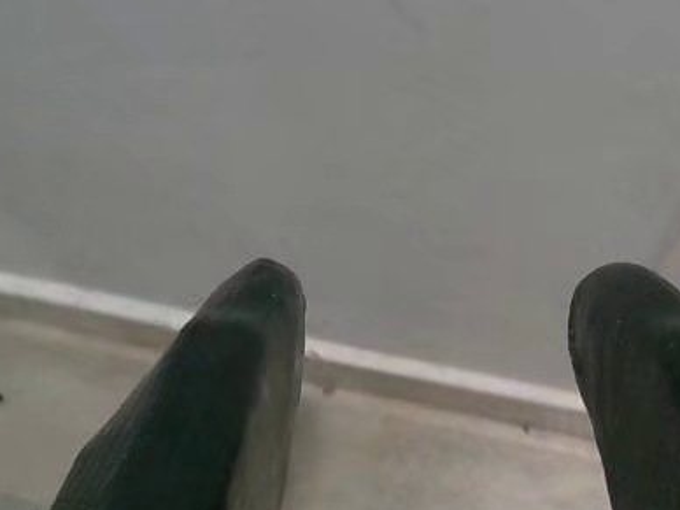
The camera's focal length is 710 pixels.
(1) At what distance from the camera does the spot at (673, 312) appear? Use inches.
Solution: I'd say 3.1in.
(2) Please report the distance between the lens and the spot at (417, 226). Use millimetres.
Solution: That's 429mm.
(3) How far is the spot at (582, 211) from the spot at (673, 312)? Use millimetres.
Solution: Around 307mm, point to point.
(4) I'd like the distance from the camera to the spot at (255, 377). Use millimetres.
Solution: The spot at (255, 377) sits about 69mm away.
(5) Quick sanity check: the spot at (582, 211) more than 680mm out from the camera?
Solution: No
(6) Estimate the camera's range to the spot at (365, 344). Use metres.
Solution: The spot at (365, 344) sits about 0.644m away.
